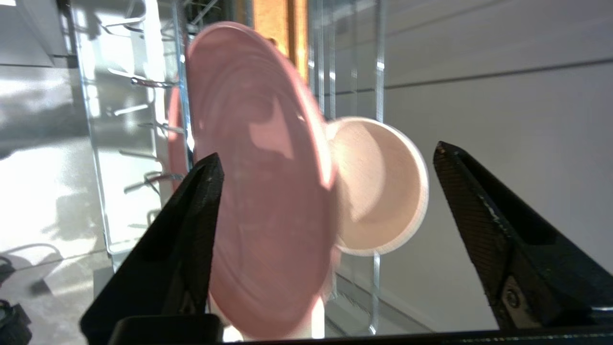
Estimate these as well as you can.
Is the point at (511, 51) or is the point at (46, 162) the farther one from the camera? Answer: the point at (46, 162)
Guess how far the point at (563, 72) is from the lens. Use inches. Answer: 10.6 inches
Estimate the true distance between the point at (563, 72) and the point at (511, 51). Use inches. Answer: 2.0 inches
